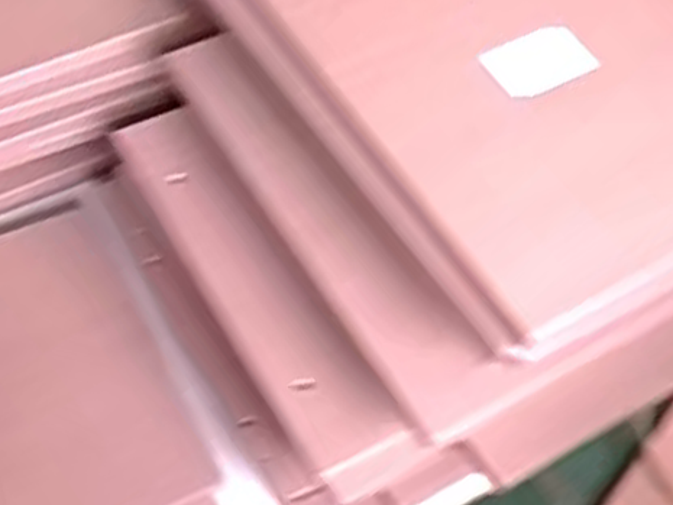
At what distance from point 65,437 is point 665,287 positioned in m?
0.46

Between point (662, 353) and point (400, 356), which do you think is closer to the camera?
point (400, 356)

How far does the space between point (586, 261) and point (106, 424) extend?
40.0cm

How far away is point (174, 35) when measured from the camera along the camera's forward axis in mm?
817

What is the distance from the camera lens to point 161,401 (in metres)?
0.82

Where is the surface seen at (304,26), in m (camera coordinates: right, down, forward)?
(-0.023, -0.157, 0.712)

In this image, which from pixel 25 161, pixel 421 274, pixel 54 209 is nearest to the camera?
pixel 421 274

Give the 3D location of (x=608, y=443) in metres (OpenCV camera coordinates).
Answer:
(0.403, 0.285, 1.560)

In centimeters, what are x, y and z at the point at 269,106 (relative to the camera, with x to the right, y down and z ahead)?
(-4.8, -10.4, 72.5)

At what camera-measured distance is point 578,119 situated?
71.1 centimetres

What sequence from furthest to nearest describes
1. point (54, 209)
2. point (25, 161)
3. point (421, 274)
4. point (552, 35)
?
point (54, 209)
point (25, 161)
point (552, 35)
point (421, 274)

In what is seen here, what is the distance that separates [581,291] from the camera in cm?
63.4

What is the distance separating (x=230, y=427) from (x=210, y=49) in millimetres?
291

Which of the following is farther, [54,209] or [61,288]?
[54,209]

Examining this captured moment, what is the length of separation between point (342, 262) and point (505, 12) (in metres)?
0.23

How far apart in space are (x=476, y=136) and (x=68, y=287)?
1.225ft

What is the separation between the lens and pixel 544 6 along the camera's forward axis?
0.77m

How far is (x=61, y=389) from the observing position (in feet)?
2.69

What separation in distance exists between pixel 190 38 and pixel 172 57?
32 mm

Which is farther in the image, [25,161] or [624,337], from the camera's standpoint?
[25,161]

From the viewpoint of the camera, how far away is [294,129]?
28.16 inches

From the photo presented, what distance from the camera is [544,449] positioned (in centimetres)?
76.7

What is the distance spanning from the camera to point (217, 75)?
29.69 inches
